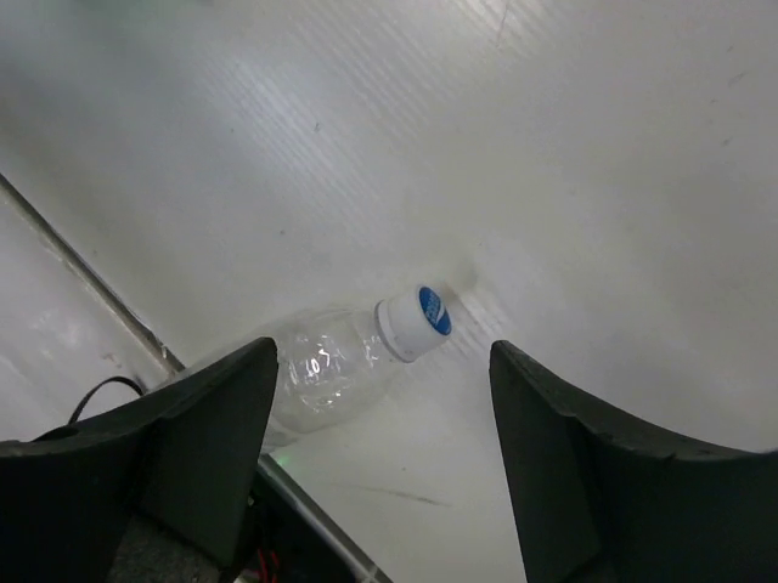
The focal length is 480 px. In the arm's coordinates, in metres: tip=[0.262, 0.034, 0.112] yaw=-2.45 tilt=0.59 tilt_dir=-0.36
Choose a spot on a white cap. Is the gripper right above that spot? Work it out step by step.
White cap: pixel (411, 321)
Where the gripper would land: (453, 257)
Gap right in the picture ≈ -0.007 m
Gap up in the picture ≈ -0.016 m
Picture right, in the arm's axes = (cos(yaw), sin(yaw)) = (cos(-2.45), sin(-2.45)) = (-0.770, -0.638)
Picture up, in the arm's axes = (-sin(yaw), cos(yaw)) = (0.638, -0.770)
Move = gap right · picture right + gap up · picture up = -0.007 · (-0.770, -0.638) + (-0.016) · (0.638, -0.770) = (-0.005, 0.017) m
Goal = tip + move = (0.262, 0.034) + (-0.005, 0.017) = (0.257, 0.051) m
Length of the move = √((-0.005)² + 0.017²) = 0.018 m
Lined up (within 0.02 m)? 0.018 < 0.02, so yes
